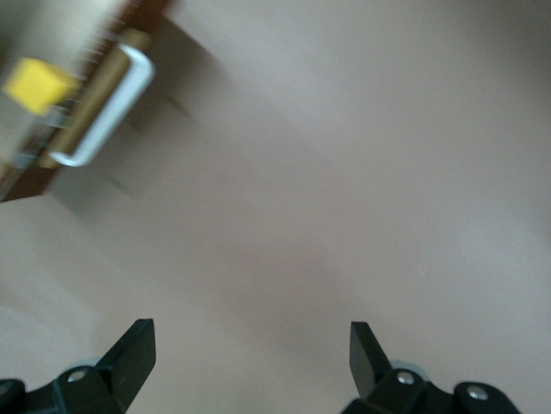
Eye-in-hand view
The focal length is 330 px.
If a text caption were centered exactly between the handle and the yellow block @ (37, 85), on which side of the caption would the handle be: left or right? Right.
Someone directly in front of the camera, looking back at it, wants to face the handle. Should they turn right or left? Right.
